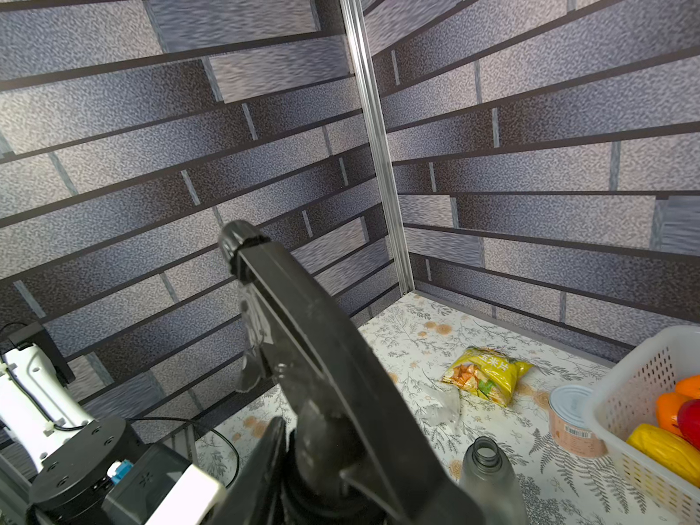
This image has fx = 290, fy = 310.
### In this picture, how far from the camera is the point at (12,50)?
42.8 cm

### What depth would a depth sensor at the camera report for the point at (142,38)?
51.6 cm

### Which of the two, the point at (368,157) or the point at (2,376), is further from the camera?
The point at (368,157)

### Give the 3D distance separating the point at (12,50) and the point at (2,376).
47.4 cm

### Is the point at (189,412) further back in the scene than the point at (652,253)? Write 1 for yes and 0 for no.
1

### Can you tell how far the point at (248,426) is from the camera?
64.8 cm

